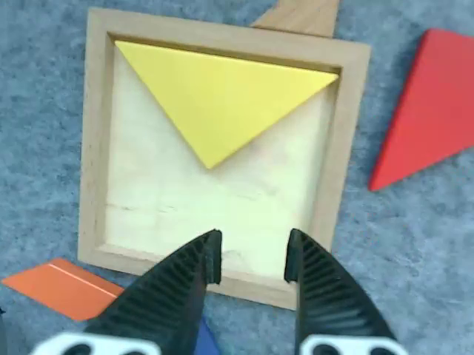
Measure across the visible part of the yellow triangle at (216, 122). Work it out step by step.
Actual size: about 4.8 cm
Edges: (209, 168), (226, 57)
Apparent size = sqrt((226 - 209)^2 + (168 - 57)^2) = 112 px
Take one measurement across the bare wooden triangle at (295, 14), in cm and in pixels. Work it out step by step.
Actual size: about 2.7 cm
Edges: (267, 11), (335, 19)
Apparent size = sqrt((335 - 267)^2 + (19 - 11)^2) = 68 px
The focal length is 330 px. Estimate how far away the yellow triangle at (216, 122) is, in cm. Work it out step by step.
Depth = focal length * actual size / apparent size = 330 * 4.8 / 112 = 14.1 cm
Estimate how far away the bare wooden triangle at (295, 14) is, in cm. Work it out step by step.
Depth = focal length * actual size / apparent size = 330 * 2.7 / 68 = 13.1 cm
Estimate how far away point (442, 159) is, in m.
0.135
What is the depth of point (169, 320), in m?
0.082
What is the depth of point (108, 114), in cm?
15.6
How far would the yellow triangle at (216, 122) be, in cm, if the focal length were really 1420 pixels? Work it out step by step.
Depth = focal length * actual size / apparent size = 1420 * 4.8 / 112 = 60.9 cm
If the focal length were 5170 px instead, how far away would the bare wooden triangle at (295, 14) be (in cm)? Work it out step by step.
Depth = focal length * actual size / apparent size = 5170 * 2.7 / 68 = 205.3 cm
